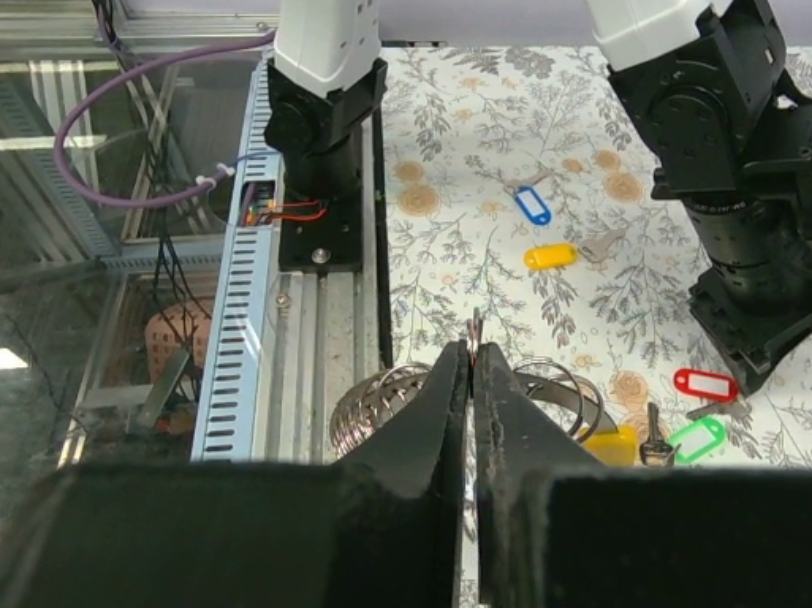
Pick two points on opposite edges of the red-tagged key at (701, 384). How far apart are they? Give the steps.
True size: about 4.9 cm
Edge pixels: (674, 379), (736, 391)
Size in the image = sqrt((736 - 674)^2 + (391 - 379)^2) = 63 px
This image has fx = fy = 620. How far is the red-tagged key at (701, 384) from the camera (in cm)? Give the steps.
Depth = focal length * true size / size in the image = 620 * 4.9 / 63 = 48.2 cm
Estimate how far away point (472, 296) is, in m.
0.517
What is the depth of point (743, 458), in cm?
44.7
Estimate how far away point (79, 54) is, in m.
0.699
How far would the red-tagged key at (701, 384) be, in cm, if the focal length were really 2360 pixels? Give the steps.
Depth = focal length * true size / size in the image = 2360 * 4.9 / 63 = 183.6 cm
